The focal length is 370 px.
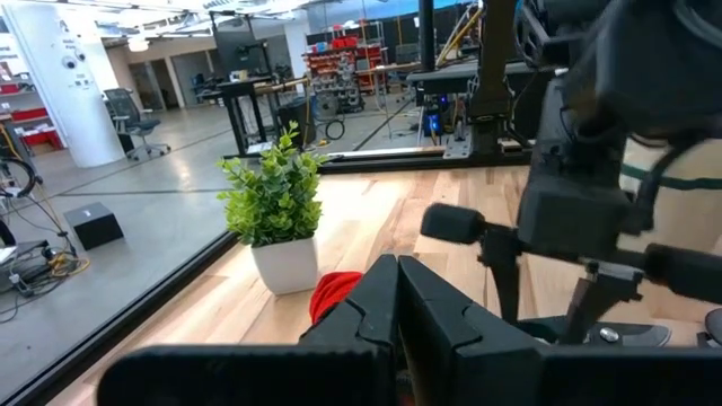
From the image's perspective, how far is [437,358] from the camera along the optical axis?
0.069 meters

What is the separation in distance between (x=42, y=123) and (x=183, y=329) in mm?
4672

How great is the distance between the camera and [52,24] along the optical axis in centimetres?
331.1

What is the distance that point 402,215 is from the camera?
1.709 ft

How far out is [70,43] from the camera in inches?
133.90

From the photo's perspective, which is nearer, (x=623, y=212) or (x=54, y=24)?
(x=623, y=212)

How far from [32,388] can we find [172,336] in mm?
107

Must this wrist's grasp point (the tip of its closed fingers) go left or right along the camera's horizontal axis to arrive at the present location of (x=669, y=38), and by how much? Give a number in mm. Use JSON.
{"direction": "right", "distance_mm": 110}

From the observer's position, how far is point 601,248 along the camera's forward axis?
0.177 meters

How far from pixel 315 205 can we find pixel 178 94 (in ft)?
15.900

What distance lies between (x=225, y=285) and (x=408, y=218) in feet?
0.826

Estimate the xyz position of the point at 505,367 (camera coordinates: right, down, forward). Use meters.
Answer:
(0.017, 0.019, 0.044)

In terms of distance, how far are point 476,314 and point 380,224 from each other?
435 mm

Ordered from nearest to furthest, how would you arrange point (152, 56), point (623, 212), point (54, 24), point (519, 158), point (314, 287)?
1. point (623, 212)
2. point (314, 287)
3. point (519, 158)
4. point (54, 24)
5. point (152, 56)

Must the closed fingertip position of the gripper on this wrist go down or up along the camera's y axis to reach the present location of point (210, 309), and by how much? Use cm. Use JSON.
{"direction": "down", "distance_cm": 9.1}

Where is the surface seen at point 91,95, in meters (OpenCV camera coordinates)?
(-2.719, -1.105, 3.607)

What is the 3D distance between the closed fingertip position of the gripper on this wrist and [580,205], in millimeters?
117

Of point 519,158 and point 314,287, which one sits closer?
point 314,287

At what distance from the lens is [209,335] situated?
0.348 metres

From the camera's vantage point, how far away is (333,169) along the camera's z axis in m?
0.736

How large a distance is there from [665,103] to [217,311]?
39.1cm

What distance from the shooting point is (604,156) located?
0.192 meters

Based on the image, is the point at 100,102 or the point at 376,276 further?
the point at 100,102

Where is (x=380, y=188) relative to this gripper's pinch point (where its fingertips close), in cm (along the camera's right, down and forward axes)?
(1.8, -4.8, 51.4)

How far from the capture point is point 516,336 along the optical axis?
0.061 m

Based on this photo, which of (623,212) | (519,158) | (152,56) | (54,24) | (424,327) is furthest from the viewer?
(152,56)

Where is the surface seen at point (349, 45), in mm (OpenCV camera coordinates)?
(-156, -1668, 3788)
